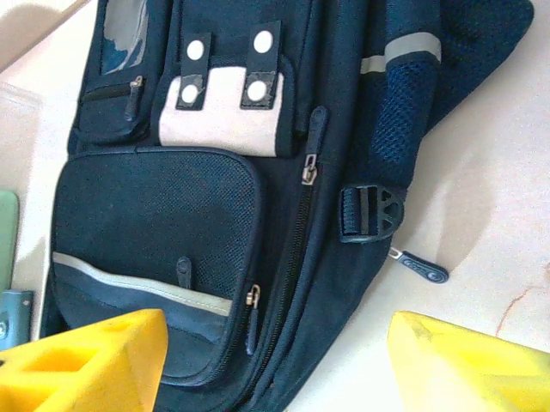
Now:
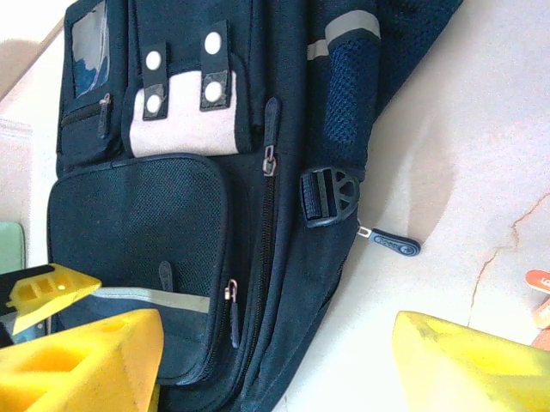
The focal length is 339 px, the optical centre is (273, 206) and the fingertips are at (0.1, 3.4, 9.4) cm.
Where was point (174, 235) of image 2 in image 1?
[197, 232]
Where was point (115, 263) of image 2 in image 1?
[127, 251]
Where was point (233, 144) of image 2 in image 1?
[272, 147]
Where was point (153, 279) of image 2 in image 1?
[169, 273]
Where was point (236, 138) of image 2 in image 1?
[276, 141]
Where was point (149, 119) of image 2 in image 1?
[183, 109]
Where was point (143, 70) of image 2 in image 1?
[183, 58]
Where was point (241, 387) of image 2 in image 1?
[251, 395]
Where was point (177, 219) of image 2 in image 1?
[202, 215]
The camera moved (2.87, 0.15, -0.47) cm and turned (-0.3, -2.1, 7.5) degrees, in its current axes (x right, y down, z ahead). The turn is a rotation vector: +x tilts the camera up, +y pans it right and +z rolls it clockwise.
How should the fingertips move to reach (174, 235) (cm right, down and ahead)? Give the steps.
Same point in image 1: (197, 232)
Lens distortion: small
Corrected for the turn = (197, 232) rotated by (0.3, 2.1, -7.5) degrees = (214, 239)
Shift in x = 214 - 174 = 40 px
Pixels from centre = 214 - 273 = -59 px
Depth = (focal length * move right - pixels from centre * move ahead) / shift = (339 * 2.87 - (-59) * (-0.47)) / 40 = (972.93 - 27.73) / 40 = 945.2 / 40 = 23.6 cm
Right of the camera = (x - centre x) * depth / focal length = (174 - 273) * 23.6 / 339 = -6.9 cm
Down from the camera = (y - centre y) * depth / focal length = (235 - 206) * 23.6 / 339 = 2.0 cm
Offset = (right, down, depth) - fingertips = (-6.9, 2.0, 23.6) - (0.1, 3.4, 9.4) = (-7.0, -1.4, 14.2) cm
Would the fingertips close on that exact spot? no
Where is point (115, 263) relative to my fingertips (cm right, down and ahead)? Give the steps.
Same point in image 1: (127, 251)
Lens distortion: small
Corrected for the turn = (127, 251) rotated by (0.3, 2.1, -7.5) degrees = (148, 266)
Shift in x = 148 - 115 = 33 px
Pixels from centre = 148 - 273 = -125 px
Depth = (focal length * move right - pixels from centre * move ahead) / shift = (339 * 2.87 - (-125) * (-0.47)) / 33 = (972.93 - 58.75) / 33 = 914.18 / 33 = 27.7 cm
Right of the camera = (x - centre x) * depth / focal length = (115 - 273) * 27.7 / 339 = -12.9 cm
Down from the camera = (y - centre y) * depth / focal length = (263 - 206) * 27.7 / 339 = 4.7 cm
Offset = (right, down, depth) - fingertips = (-12.9, 4.7, 27.7) - (0.1, 3.4, 9.4) = (-13.0, 1.3, 18.3) cm
Would the fingertips close on that exact spot? no
